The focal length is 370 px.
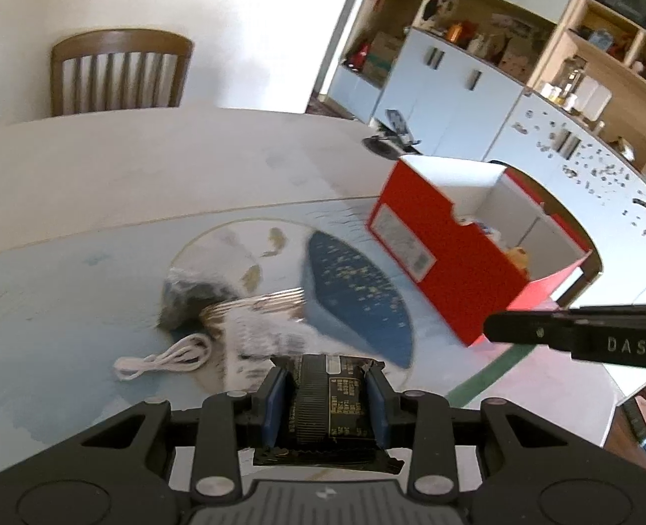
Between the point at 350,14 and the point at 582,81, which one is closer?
the point at 582,81

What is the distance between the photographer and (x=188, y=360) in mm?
266

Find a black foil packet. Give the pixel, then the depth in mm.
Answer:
[327,410], 120 mm

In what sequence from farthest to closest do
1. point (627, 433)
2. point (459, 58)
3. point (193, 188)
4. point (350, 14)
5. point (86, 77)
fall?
point (350, 14) > point (459, 58) > point (627, 433) > point (86, 77) > point (193, 188)

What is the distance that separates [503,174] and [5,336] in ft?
2.309

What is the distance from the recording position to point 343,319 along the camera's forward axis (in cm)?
35.6

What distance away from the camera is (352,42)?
111.72 inches

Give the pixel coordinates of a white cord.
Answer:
(165, 361)

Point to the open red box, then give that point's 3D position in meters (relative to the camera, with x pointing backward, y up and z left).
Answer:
(449, 248), at (-0.384, 0.016, -0.135)

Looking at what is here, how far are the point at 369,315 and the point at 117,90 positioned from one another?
1.122 meters

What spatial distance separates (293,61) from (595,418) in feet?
4.686

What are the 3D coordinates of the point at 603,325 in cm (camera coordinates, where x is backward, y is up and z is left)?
(-13.0, -2.6, -12.5)

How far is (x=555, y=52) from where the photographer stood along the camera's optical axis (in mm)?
1613

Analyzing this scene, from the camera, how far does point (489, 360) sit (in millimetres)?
379

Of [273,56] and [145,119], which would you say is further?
[273,56]

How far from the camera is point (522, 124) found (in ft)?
6.049

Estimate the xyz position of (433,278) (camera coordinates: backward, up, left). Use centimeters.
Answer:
(-40.9, -1.7, -12.5)

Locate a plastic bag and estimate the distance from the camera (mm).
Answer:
(188, 294), 273 mm

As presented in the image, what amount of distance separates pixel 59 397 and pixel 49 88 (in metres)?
1.124

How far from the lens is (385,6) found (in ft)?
8.498

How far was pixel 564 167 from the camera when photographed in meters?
1.695
